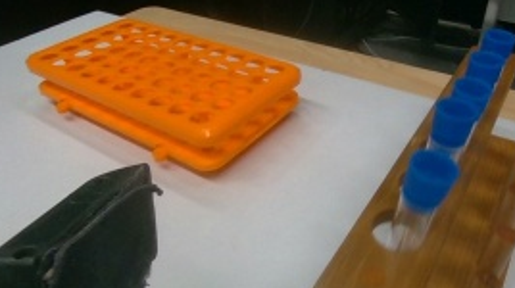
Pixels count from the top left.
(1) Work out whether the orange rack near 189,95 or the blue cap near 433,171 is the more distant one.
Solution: The orange rack
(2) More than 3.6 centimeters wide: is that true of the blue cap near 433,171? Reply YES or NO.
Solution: NO
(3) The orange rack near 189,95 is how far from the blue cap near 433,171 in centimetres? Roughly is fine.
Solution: 24 centimeters
